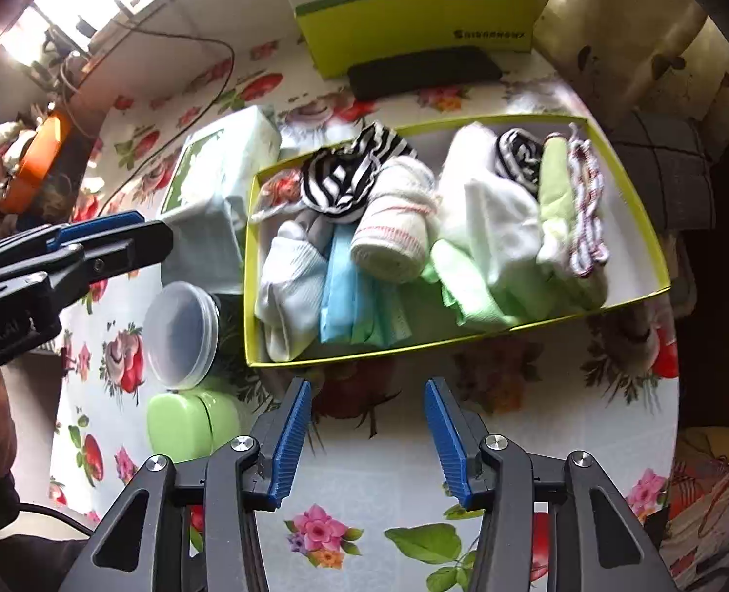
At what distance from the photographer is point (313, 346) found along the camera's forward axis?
0.17m

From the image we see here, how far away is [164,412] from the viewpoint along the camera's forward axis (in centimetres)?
14.8

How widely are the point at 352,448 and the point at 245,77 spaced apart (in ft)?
1.66

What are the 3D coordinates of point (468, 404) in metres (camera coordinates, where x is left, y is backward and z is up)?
(-0.064, -0.167, -0.066)

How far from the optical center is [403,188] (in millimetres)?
154

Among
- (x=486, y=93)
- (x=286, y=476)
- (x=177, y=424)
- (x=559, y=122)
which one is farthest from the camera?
(x=486, y=93)

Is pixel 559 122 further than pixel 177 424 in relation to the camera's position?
Yes

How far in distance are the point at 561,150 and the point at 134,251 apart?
0.24 metres

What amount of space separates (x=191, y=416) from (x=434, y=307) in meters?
0.16

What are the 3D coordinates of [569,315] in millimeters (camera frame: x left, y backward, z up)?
(-115, -140, -10)

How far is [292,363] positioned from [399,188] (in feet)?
0.37

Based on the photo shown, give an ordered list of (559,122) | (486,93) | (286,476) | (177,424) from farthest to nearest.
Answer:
(486,93)
(559,122)
(177,424)
(286,476)

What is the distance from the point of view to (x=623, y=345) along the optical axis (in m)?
0.15

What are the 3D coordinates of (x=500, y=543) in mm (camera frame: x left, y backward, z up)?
(-27, -39, -48)

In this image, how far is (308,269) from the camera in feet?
0.54

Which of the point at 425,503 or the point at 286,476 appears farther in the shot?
the point at 425,503

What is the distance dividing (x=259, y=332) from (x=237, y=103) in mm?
339

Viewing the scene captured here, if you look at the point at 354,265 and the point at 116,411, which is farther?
the point at 116,411

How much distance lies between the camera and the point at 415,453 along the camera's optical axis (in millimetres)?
166

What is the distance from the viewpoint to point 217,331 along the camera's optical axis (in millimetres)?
165

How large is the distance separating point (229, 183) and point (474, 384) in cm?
21.1

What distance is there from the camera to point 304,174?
189 mm

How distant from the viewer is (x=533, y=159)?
0.531ft
